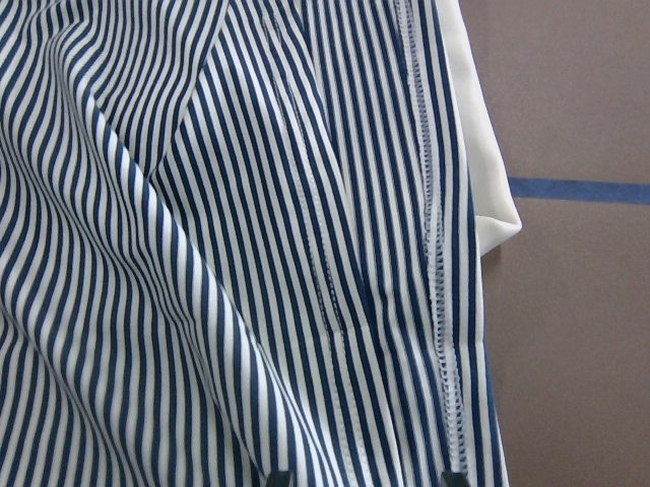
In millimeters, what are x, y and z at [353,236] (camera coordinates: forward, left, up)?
(201, -12, 2)

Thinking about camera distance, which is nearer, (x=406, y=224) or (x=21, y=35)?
(x=406, y=224)

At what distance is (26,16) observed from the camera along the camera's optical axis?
267 mm

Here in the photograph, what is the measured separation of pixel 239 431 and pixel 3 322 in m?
0.12

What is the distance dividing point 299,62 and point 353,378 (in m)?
0.15

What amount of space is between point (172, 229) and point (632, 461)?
20.2 centimetres

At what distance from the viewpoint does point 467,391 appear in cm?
18.2

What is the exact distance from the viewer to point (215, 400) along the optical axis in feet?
0.60

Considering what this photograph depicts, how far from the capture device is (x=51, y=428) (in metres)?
0.19

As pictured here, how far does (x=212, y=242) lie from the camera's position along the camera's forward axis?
0.695ft

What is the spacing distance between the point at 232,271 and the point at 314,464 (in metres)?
0.09

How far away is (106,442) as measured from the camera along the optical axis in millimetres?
187

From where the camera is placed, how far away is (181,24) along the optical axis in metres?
0.25

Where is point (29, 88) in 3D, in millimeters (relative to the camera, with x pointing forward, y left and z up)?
(247, 157, 81)

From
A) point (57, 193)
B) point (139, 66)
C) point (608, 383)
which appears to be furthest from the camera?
point (139, 66)

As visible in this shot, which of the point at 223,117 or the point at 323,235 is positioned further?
the point at 223,117

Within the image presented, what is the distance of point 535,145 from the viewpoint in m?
0.22

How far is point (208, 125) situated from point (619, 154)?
19.1 cm

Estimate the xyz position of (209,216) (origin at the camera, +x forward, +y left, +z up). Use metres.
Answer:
(0.215, 0.053, 0.012)

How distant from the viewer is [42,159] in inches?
8.90

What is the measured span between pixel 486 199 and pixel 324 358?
9.7 centimetres

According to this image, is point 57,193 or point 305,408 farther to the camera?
point 57,193

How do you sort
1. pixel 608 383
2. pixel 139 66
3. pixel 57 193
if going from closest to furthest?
pixel 608 383
pixel 57 193
pixel 139 66
